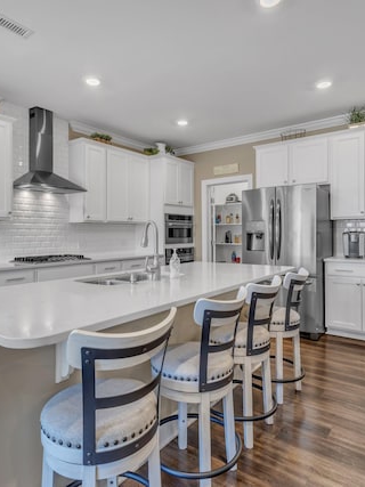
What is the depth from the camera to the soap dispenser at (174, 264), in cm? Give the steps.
Edge pixels: (173, 248), (176, 277)
True size parallel to the image plane ≈ 22.0 cm
Size in pixels = √((176 - 173)² + (277 - 248)²) = 29 px
Focal length ≈ 340 px
Depth = focal length × true size / size in pixels = 340 × 22.0 / 29 = 257.9 cm
